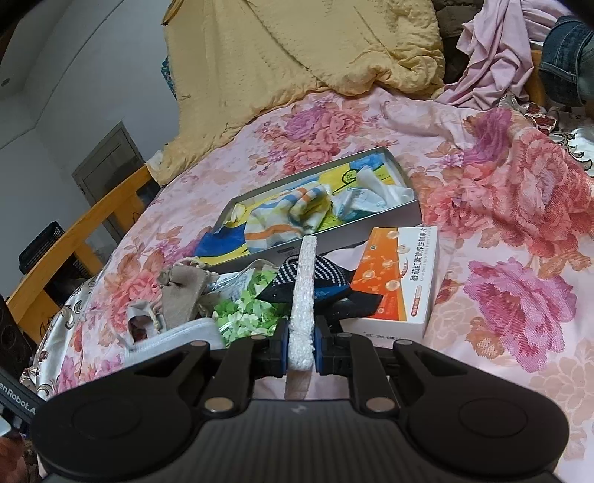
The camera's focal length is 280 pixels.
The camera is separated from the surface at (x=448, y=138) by 41.3 centimeters.
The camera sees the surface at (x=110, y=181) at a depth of 169.3 centimeters.
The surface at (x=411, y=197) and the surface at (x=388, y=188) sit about 3.3 centimeters from each other.
